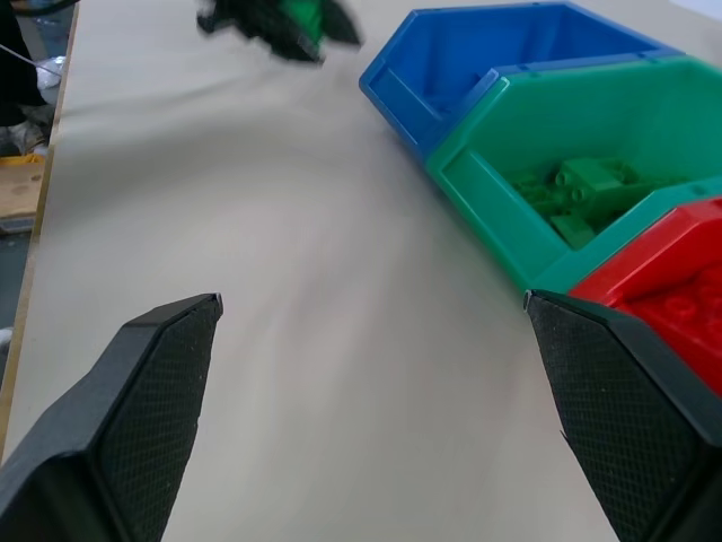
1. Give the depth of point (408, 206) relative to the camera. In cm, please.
28.9 cm
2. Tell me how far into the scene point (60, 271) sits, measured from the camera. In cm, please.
24.4 cm
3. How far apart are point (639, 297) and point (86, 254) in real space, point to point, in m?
0.286 m
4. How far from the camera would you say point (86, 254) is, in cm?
25.4 cm
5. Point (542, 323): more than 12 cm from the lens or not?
no
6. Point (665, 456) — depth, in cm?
6.0 cm
